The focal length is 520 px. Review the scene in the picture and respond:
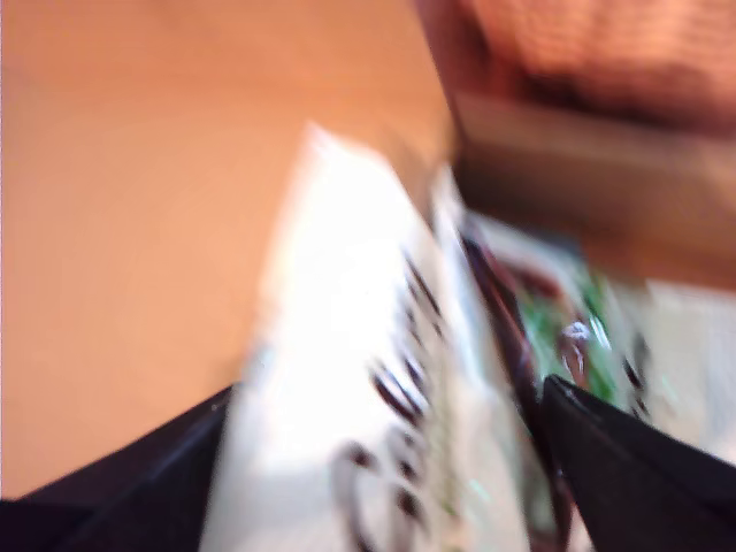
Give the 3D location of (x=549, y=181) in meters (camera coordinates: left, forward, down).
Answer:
(-0.068, 0.204, -0.040)

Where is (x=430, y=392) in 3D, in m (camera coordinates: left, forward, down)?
(-0.014, 0.129, 0.027)

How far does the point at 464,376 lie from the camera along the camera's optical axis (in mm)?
129

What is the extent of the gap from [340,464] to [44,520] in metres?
0.063

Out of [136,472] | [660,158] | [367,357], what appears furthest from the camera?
[660,158]

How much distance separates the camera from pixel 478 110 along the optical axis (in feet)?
0.624

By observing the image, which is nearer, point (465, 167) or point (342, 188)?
point (342, 188)

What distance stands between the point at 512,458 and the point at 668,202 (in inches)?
5.01

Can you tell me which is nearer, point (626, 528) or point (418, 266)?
point (626, 528)

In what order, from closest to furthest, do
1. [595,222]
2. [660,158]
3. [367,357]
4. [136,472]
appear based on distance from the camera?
[136,472] → [367,357] → [660,158] → [595,222]

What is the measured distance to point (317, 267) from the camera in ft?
0.436

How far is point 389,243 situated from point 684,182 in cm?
11.6

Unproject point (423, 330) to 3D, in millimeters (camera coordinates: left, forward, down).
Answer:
(-12, 133, 12)

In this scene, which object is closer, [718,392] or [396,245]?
[396,245]

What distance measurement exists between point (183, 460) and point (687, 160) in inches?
6.93

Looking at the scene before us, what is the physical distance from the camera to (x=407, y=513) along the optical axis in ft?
0.381

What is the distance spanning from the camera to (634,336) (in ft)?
0.643

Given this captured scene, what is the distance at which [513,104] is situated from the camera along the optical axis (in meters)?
0.259

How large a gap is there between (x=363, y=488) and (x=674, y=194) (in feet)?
0.510

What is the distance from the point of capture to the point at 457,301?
0.137 meters

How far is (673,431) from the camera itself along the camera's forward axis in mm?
194

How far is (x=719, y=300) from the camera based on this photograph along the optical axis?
0.719 feet

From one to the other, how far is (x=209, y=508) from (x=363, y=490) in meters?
0.033
